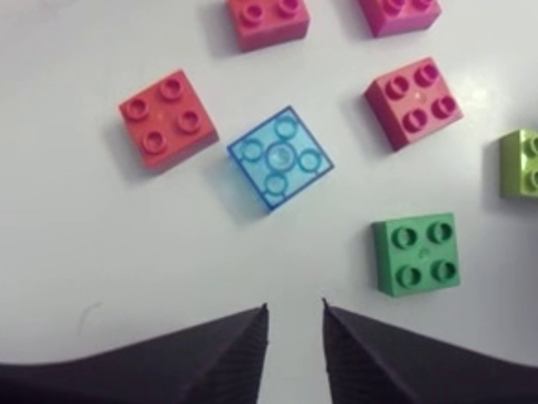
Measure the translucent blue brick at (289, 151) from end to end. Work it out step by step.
Real size: about 3.1 cm
Opposite edges: (249, 179), (313, 135)
Size in the image = sqrt((313 - 249)^2 + (179 - 135)^2) = 78 px
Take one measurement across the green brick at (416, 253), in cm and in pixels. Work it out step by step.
Real size: about 3.0 cm
Opposite edges: (413, 218), (420, 292)
Size in the image = sqrt((420 - 413)^2 + (292 - 218)^2) = 74 px
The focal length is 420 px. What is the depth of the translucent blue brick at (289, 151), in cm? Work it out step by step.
Distance = focal length * real size / size in the image = 420 * 3.1 / 78 = 16.7 cm
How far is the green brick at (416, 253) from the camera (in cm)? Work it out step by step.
Distance = focal length * real size / size in the image = 420 * 3.0 / 74 = 17.0 cm
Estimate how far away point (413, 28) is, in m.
0.19
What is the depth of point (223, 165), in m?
0.18
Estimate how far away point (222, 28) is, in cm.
18.6
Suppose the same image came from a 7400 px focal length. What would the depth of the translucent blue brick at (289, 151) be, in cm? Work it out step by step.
Distance = focal length * real size / size in the image = 7400 * 3.1 / 78 = 294.1 cm
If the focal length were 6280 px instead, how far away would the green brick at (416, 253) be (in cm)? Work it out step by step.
Distance = focal length * real size / size in the image = 6280 * 3.0 / 74 = 254.6 cm
